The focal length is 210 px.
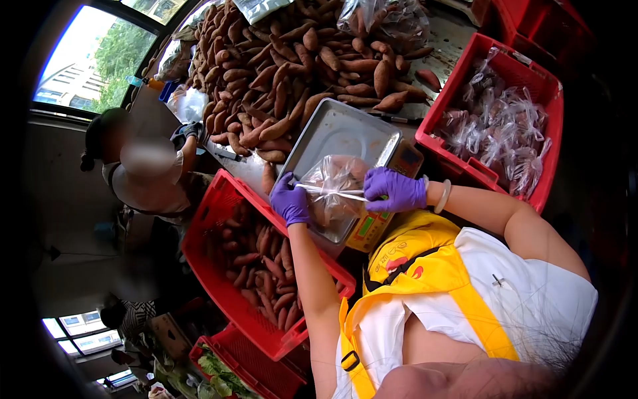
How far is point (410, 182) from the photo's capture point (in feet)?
1.218

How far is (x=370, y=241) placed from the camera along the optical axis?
1.844 ft

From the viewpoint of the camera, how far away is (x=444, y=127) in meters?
0.535

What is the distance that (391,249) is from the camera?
0.412 m

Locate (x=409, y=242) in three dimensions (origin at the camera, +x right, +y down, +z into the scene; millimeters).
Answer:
(165, 89, 397)

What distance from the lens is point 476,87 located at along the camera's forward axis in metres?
0.554

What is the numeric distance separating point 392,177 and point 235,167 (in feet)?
2.112

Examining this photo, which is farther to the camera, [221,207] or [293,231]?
[221,207]

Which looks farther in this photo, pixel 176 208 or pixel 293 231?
pixel 176 208

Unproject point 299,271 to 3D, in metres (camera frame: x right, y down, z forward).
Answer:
(-0.067, 0.155, 0.418)

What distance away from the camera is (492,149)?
449mm

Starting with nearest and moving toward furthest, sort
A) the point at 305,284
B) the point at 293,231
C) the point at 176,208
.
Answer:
the point at 305,284, the point at 293,231, the point at 176,208

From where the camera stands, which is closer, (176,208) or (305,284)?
(305,284)

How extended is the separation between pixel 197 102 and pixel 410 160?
99.3 cm

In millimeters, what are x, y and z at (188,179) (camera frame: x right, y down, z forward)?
(-704, -100, 834)

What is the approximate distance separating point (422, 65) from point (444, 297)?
730 millimetres

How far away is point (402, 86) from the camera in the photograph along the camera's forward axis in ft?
1.760

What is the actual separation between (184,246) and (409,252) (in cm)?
83.8

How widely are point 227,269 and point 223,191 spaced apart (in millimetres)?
348

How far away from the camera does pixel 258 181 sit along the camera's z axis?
713mm

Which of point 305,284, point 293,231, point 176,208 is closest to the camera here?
point 305,284

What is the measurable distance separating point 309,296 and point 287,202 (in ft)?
0.711

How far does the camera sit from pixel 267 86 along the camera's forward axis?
61.8cm
